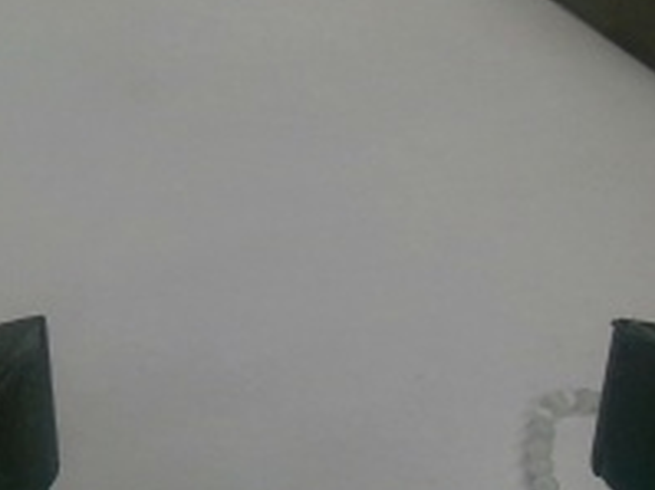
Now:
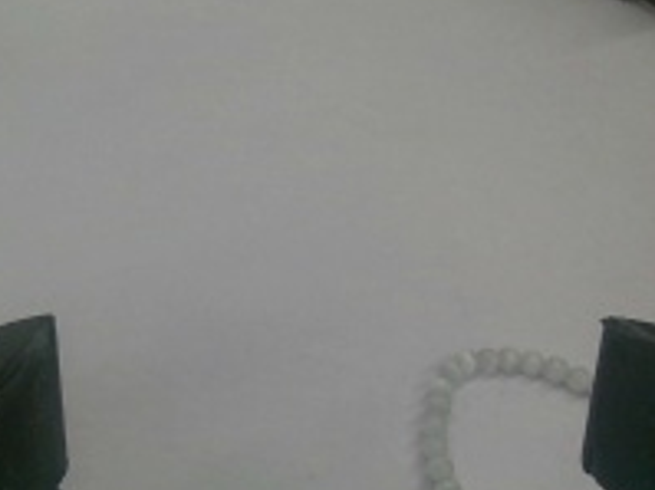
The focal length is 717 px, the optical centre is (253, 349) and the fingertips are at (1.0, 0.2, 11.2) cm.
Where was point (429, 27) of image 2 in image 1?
[521, 103]
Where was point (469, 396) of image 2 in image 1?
[566, 428]
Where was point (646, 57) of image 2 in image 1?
out of view
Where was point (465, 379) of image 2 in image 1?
[563, 414]
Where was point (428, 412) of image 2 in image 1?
[534, 437]
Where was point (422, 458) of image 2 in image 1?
[529, 476]
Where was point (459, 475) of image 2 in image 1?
out of view
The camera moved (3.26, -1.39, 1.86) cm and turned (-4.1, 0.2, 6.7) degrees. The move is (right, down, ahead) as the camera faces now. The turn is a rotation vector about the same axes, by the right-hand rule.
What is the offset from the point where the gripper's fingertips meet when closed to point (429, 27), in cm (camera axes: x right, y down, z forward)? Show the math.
In image 1: (521, 103)
Lens distortion: small
Corrected for the turn = (521, 103) rotated by (4.1, -0.2, -6.7) degrees = (492, 14)
Shift in x = 492 - 429 = 63 px
Pixels from centre = 492 - 253 = 239 px
Depth = (focal length * move right - pixels from centre * move ahead) / shift = (717 * 3.26 - 239 * 1.86) / 63 = (2337.42 - 444.54) / 63 = 1892.88 / 63 = 30.0 cm
Right of the camera = (x - centre x) * depth / focal length = (429 - 253) * 30.0 / 717 = 7.4 cm
Down from the camera = (y - centre y) * depth / focal length = (27 - 349) * 30.0 / 717 = -13.5 cm
Offset = (right, down, depth) - fingertips = (7.4, -13.5, 30.0) - (1.0, 0.2, 11.2) = (6.4, -13.7, 18.8) cm
Is that point where the fingertips would close? no
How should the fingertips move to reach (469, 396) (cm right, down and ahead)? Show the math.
In image 1: (566, 428)
Lens distortion: small
Corrected for the turn = (566, 428) rotated by (4.1, -0.2, -6.7) degrees = (566, 340)
Shift in x = 566 - 469 = 97 px
Pixels from centre = 566 - 253 = 313 px
Depth = (focal length * move right - pixels from centre * move ahead) / shift = (717 * 3.26 - 313 * 1.86) / 97 = (2337.42 - 582.18) / 97 = 1755.24 / 97 = 18.1 cm
Right of the camera = (x - centre x) * depth / focal length = (469 - 253) * 18.1 / 717 = 5.5 cm
Down from the camera = (y - centre y) * depth / focal length = (396 - 349) * 18.1 / 717 = 1.2 cm
Offset = (right, down, depth) - fingertips = (5.5, 1.2, 18.1) - (1.0, 0.2, 11.2) = (4.5, 1.0, 6.9) cm
Is that point where the fingertips would close? no
